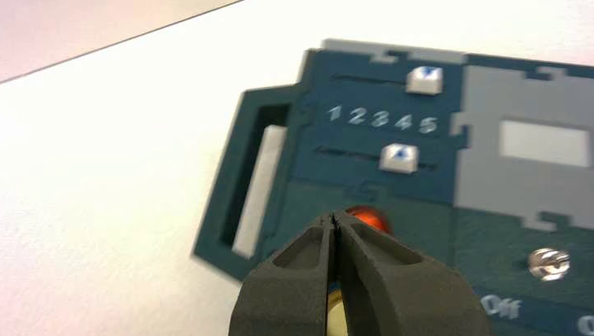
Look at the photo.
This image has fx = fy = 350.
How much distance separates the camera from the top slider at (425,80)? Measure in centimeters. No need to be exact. I'd say 22 centimeters.
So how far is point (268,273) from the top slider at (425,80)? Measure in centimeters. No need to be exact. Just about 18 centimeters.
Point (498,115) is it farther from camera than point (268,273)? Yes.
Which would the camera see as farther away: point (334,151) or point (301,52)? Point (301,52) is the farther one.
